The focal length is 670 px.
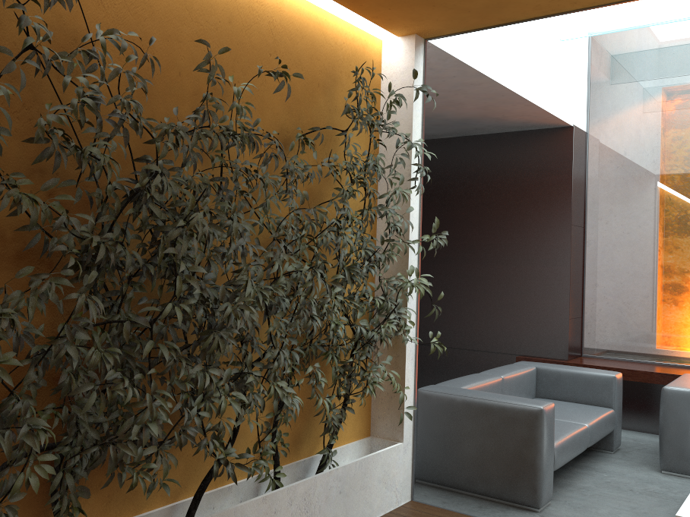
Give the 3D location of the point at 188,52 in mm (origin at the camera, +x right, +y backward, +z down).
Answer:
(-725, -3108, -952)

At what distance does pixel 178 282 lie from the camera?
2.42 meters

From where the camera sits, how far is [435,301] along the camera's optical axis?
774 cm

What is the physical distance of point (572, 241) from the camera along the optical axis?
689 centimetres

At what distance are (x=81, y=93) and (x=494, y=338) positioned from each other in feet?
18.7

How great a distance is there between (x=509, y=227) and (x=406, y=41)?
339 cm

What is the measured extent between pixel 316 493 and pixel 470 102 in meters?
3.82

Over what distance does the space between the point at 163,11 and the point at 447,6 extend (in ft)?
5.41

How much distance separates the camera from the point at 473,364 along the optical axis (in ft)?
24.4

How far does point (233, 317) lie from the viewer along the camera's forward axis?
264cm

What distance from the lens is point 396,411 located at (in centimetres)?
429

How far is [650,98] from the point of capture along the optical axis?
6.87m

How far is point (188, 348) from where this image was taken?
2.99 metres

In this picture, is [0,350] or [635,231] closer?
[0,350]

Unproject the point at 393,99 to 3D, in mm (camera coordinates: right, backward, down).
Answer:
(286, -3982, -942)

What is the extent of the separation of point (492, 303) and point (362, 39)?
3.90m

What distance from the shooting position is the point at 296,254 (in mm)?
3217

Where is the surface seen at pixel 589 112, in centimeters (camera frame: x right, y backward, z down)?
(263, -723, -157)

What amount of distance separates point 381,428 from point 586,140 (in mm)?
4395

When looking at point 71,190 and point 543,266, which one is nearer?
point 71,190

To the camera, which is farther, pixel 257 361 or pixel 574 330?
pixel 574 330

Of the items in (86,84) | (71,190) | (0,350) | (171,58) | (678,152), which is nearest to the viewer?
(0,350)

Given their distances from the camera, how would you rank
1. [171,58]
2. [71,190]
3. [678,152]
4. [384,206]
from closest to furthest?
[71,190], [171,58], [384,206], [678,152]
